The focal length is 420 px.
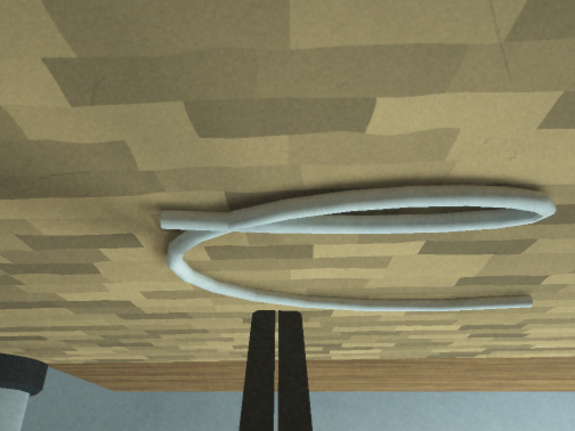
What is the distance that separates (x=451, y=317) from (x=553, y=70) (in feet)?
0.50

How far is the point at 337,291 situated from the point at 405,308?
31 millimetres

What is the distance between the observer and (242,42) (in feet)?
0.21

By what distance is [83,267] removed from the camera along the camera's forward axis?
0.14m

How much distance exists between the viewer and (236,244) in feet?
0.41

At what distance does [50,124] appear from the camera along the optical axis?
0.260ft

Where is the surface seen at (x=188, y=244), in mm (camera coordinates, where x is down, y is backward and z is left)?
(8, -114, 27)

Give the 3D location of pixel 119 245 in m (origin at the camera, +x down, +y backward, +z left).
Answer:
(0.009, -0.125, 0.051)

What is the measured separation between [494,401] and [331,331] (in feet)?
1.69

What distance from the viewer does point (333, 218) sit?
0.11 meters

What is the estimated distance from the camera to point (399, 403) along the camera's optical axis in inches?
23.19

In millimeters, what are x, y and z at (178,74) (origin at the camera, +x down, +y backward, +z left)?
(-23, -69, 18)

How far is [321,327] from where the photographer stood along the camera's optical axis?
21.4 cm

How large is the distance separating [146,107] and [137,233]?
0.171ft

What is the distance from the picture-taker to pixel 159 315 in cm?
19.1

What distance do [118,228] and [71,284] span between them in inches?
2.20

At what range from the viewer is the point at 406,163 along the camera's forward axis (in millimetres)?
91

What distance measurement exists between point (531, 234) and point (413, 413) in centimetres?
55.0
